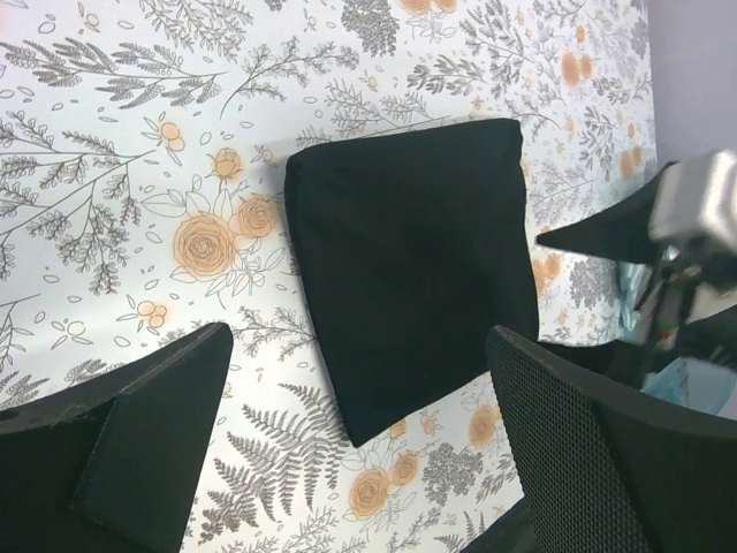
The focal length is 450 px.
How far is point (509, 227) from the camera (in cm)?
45.2
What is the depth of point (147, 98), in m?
0.263
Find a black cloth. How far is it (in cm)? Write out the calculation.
Location: (408, 221)
Edge pixels: (398, 135), (437, 398)
Span in the image = √((437 − 398)² + (398 − 135)²) = 266 px
Physical span ≈ 22.6 cm
Depth = focal length × physical span / span in the image = 450 × 22.6 / 266 = 38.2 cm
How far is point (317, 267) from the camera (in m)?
0.325
